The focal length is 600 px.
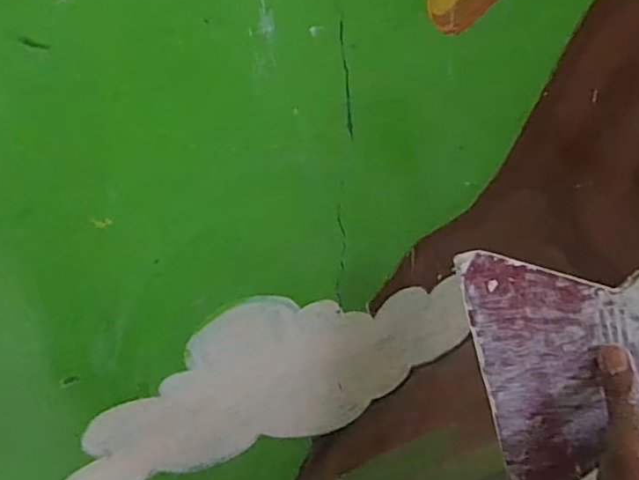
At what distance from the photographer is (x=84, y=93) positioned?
322 mm

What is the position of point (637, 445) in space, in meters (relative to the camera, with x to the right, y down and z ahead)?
(0.201, 0.130, 0.375)

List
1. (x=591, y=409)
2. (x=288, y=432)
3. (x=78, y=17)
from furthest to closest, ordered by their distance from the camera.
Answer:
(x=288, y=432), (x=591, y=409), (x=78, y=17)

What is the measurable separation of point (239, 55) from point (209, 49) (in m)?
0.018

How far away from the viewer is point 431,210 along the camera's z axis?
49.1 centimetres

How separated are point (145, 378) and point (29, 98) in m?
0.242

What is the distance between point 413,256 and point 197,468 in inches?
11.37

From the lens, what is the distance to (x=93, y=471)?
51.4cm

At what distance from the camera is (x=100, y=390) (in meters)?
0.462

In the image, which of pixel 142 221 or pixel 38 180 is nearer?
pixel 38 180

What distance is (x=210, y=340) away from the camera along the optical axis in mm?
474

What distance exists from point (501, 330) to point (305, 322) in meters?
0.166

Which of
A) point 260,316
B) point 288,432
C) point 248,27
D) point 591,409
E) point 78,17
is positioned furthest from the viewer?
point 288,432

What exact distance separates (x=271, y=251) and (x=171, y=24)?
180mm

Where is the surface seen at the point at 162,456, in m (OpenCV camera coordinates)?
(-0.142, 0.196, 0.543)

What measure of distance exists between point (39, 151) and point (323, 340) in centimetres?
29.6

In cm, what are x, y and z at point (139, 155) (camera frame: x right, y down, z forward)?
(-10.5, -4.9, 35.6)

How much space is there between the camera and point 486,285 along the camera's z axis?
403mm

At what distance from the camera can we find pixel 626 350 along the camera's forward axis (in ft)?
1.299

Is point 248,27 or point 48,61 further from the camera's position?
point 248,27

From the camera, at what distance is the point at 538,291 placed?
0.400m

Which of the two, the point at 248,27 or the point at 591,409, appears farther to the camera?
the point at 591,409

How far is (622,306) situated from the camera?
15.61 inches
